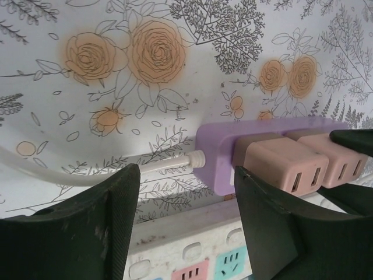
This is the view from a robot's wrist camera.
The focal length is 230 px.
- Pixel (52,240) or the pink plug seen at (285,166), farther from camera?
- Farther: the pink plug seen at (285,166)
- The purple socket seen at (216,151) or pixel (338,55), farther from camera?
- Farther: pixel (338,55)
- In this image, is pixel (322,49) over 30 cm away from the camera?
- No
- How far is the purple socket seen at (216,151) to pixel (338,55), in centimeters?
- Best guess: 18.1 cm.
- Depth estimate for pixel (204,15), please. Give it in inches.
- About 6.1 in.
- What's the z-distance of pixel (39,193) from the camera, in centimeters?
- It's 14.3 cm away.
